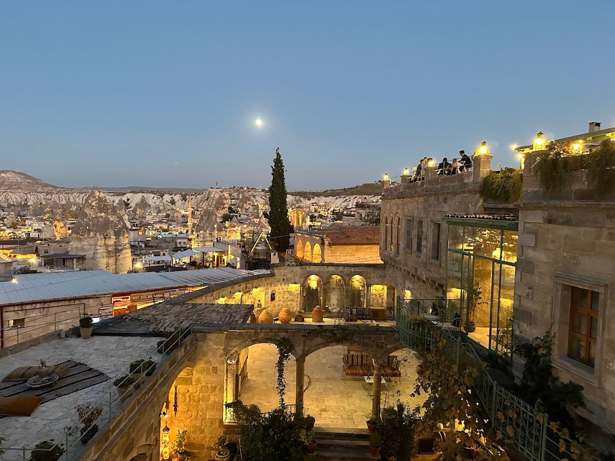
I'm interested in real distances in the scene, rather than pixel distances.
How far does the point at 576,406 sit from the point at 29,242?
65.5 metres

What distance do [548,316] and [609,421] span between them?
1.98 meters

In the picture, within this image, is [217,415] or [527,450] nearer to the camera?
[527,450]

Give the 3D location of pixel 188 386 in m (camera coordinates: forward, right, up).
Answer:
(13.55, -4.22, -5.56)

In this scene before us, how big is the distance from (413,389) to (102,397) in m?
13.0

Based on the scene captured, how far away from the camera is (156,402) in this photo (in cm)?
959

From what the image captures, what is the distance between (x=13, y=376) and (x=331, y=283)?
19549 mm

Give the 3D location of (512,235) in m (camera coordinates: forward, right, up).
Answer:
(9.22, 4.96, -0.11)

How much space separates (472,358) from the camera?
8602mm

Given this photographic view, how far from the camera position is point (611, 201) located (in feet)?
20.3

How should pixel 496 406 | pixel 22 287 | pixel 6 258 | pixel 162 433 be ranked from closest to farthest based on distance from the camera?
pixel 496 406 < pixel 162 433 < pixel 22 287 < pixel 6 258

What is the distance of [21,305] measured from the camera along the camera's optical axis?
16000mm

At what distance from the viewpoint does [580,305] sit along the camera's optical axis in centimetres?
707

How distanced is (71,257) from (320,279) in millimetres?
22520

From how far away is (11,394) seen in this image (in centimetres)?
845

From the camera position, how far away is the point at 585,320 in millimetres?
6961

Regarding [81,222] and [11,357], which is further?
[81,222]

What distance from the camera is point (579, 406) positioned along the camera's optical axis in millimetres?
6574

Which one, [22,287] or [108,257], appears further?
[108,257]

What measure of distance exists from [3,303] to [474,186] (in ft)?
62.1

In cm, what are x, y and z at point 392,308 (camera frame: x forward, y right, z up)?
(2570, 575, -523)

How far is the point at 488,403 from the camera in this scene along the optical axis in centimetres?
775

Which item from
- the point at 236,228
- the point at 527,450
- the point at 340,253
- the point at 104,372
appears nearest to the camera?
the point at 527,450
